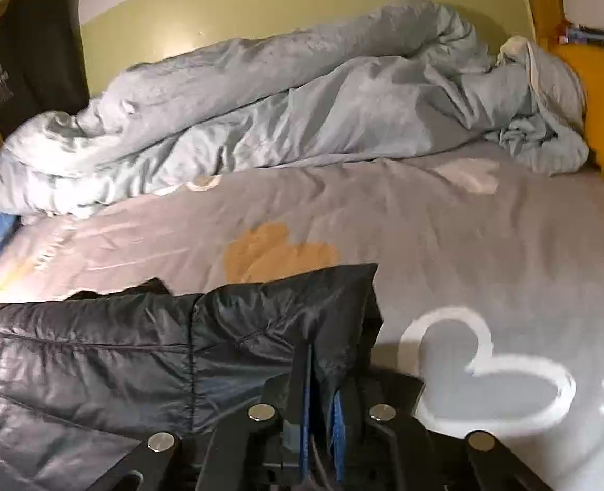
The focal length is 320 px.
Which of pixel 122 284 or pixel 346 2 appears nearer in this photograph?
pixel 122 284

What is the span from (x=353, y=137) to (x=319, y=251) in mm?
261

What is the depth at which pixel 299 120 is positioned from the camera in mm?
522

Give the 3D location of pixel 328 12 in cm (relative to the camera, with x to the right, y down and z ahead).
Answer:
(6.5, -64.0, 72.1)

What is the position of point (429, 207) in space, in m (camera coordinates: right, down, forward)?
(0.158, -0.049, 0.382)

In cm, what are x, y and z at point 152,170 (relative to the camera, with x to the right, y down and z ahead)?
(-29.7, -15.1, 58.4)

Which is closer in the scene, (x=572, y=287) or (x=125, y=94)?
(x=572, y=287)

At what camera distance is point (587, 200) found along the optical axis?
33.1 centimetres

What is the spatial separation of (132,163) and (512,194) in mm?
674

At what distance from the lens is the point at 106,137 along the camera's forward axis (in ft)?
1.820

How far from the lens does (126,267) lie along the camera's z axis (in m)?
0.419

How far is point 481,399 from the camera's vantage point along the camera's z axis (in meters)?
0.172

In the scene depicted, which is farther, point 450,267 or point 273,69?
point 273,69

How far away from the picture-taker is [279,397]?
0.275ft

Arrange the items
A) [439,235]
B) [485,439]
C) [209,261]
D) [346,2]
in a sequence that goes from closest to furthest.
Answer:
[485,439]
[439,235]
[209,261]
[346,2]

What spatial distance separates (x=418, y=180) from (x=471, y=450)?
43.3 centimetres

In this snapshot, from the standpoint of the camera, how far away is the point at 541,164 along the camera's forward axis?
16.56 inches

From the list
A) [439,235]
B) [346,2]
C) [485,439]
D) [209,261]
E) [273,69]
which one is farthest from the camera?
[346,2]

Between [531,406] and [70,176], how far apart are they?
2.900 ft

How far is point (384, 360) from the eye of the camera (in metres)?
0.221

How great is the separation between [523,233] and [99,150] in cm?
73.9

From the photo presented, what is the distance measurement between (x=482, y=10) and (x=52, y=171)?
4.114 feet

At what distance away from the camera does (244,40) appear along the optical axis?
1.928ft
